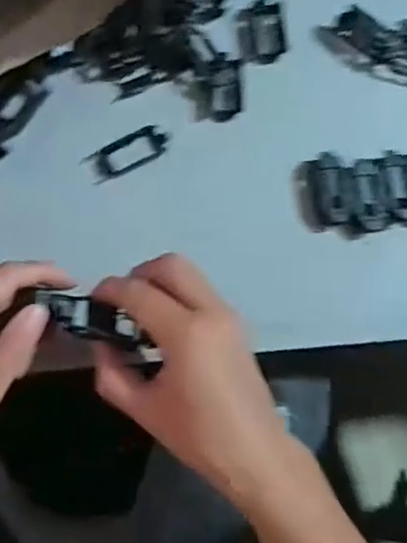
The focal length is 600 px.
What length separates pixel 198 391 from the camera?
0.29 meters

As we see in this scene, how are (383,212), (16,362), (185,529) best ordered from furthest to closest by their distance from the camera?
(185,529), (383,212), (16,362)

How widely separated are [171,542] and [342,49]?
16.29 inches

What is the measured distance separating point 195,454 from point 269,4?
32.2cm

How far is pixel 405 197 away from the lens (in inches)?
16.73

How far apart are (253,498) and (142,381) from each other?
3.04 inches

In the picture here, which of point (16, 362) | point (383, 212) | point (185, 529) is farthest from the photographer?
point (185, 529)

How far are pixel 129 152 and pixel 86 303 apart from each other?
13.4 centimetres

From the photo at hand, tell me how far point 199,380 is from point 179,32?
0.838 feet

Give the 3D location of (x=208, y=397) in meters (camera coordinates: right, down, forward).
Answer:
(0.001, 0.060, 0.296)

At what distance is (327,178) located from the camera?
42.3cm

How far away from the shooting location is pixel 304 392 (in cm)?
52.9

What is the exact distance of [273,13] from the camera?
17.13 inches

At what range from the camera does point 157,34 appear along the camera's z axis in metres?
0.42

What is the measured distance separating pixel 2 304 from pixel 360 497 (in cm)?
76.0

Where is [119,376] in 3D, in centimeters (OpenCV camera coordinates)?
(-4.5, 5.5, 31.5)

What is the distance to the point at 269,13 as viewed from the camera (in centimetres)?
43.6

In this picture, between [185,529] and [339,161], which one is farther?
[185,529]

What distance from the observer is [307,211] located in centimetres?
42.5

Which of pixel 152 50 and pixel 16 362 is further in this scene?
pixel 152 50

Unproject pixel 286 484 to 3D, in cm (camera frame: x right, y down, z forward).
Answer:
(3.9, 10.4, 31.1)

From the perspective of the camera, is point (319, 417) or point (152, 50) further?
point (319, 417)

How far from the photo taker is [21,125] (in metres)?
0.41
